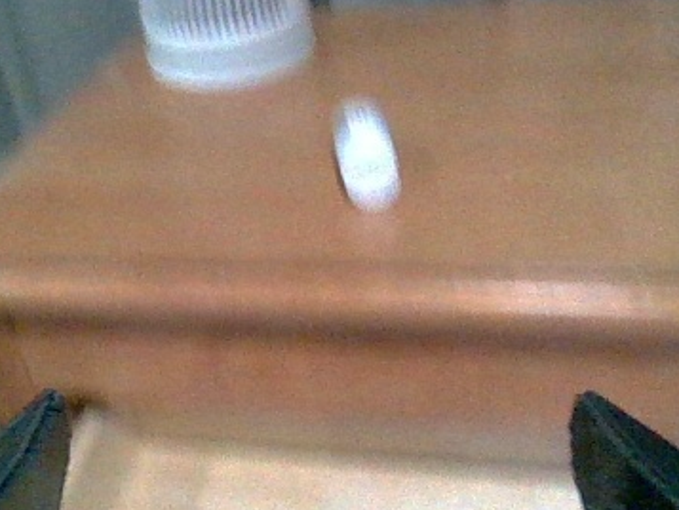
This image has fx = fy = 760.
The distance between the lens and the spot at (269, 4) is 20.7 in.
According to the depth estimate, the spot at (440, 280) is 12.5 in from the camera.
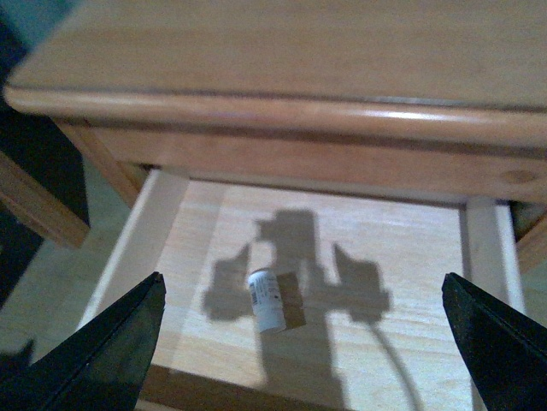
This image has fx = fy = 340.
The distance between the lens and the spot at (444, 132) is 7.5 in.
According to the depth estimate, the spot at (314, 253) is 15.0 in from the camera.
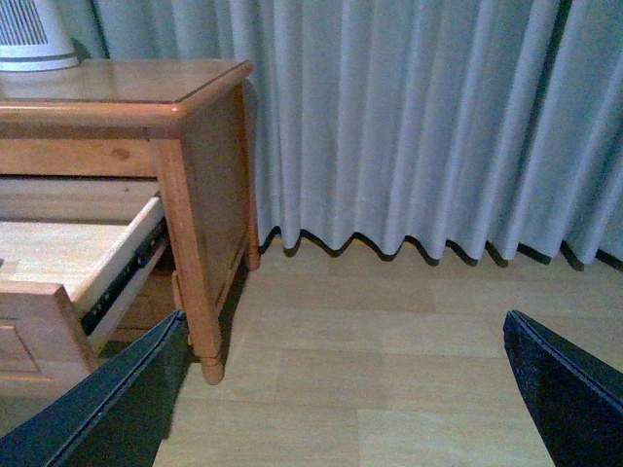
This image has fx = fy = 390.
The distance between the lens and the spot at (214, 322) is 24.3 in.
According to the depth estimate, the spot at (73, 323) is 12.3 in from the camera.
